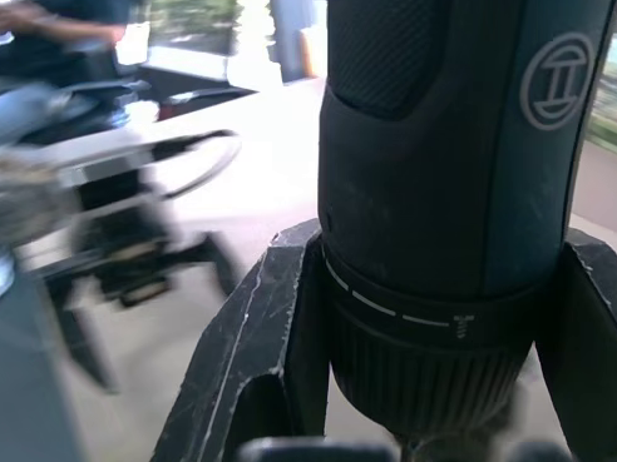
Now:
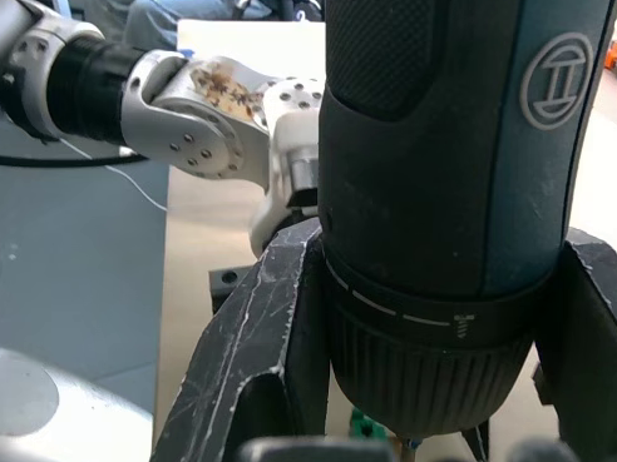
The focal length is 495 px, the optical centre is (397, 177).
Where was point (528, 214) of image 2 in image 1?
on the gripper
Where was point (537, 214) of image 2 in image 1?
on the gripper
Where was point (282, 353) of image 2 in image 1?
on the gripper
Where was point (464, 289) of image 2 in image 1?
on the gripper
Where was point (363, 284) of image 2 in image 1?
on the gripper
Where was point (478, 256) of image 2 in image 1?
on the gripper
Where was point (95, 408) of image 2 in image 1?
out of view
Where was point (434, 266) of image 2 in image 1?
on the gripper
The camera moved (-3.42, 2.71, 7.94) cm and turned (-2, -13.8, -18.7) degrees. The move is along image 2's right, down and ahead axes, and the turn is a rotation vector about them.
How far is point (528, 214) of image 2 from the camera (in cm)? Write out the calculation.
In image 1: it moves with the camera, so can't triangulate
Depth by eye ≈ 6.4 cm
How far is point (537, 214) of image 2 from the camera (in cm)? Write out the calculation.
In image 1: it moves with the camera, so can't triangulate
Depth by eye ≈ 6.5 cm
